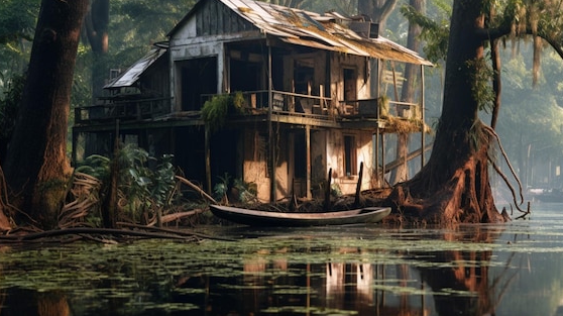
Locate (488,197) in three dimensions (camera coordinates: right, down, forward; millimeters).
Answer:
(6673, 1266, 33505)

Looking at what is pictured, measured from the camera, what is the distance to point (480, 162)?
33.2 metres

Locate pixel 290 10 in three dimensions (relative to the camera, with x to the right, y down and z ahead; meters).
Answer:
(0.34, -5.83, 41.35)

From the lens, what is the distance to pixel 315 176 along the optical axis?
40.4 m

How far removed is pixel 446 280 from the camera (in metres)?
13.1

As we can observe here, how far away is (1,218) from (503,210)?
19379mm

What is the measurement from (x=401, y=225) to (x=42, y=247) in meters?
14.4

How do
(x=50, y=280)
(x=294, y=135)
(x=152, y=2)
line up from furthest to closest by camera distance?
(x=152, y=2)
(x=294, y=135)
(x=50, y=280)

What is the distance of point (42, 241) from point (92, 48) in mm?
38633

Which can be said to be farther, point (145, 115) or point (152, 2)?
point (152, 2)

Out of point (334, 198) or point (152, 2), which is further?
point (152, 2)

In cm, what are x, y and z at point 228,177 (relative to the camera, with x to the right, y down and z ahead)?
(-192, 69, 3777)

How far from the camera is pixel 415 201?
3300 cm

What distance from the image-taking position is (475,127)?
33245mm

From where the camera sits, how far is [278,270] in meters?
14.4

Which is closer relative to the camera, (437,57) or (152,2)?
(437,57)

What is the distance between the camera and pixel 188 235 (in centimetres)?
2045

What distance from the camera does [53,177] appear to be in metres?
23.4

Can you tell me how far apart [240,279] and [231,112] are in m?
22.8

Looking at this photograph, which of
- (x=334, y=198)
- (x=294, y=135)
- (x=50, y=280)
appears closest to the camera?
(x=50, y=280)

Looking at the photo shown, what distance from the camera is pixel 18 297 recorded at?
1106 cm

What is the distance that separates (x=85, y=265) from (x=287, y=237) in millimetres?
8495

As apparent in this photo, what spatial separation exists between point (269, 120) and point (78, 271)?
20437 mm
